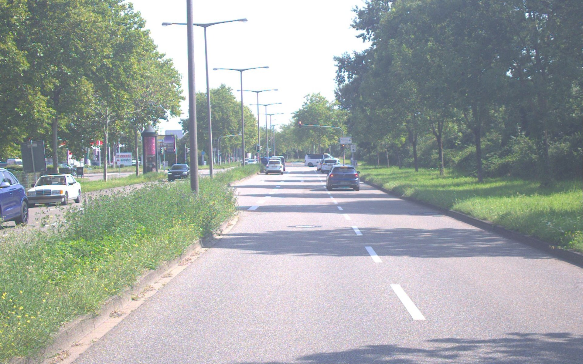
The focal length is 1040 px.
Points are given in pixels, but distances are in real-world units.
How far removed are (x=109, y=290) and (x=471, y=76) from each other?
96.7 feet

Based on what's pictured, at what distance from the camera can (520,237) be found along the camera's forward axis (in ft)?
69.1

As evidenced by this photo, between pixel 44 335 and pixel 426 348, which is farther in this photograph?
pixel 426 348

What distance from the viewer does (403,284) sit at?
13.1 m

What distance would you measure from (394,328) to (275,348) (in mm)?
1447

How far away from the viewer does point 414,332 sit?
30.5 feet

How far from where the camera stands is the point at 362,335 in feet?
30.5

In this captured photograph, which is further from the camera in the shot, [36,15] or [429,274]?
[36,15]

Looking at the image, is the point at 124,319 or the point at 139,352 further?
the point at 124,319

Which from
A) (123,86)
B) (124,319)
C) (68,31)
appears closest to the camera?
(124,319)

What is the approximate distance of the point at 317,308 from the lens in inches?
425

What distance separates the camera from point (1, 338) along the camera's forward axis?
676 cm

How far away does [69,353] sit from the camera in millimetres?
8181

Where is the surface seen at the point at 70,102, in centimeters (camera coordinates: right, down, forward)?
(-1304, -448, 6186)

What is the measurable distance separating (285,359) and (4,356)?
2359mm

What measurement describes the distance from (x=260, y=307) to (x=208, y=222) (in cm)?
850

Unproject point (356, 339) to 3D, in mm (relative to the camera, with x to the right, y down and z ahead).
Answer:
(580, 1392, 9025)

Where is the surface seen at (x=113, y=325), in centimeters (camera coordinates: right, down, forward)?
(-163, 135, 962)

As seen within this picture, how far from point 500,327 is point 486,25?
2692 centimetres

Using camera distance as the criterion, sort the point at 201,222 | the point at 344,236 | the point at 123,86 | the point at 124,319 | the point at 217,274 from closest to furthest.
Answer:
1. the point at 124,319
2. the point at 217,274
3. the point at 201,222
4. the point at 344,236
5. the point at 123,86

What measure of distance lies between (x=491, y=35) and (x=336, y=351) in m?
27.6

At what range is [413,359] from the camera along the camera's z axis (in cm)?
808

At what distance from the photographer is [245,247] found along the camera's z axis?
18545 millimetres
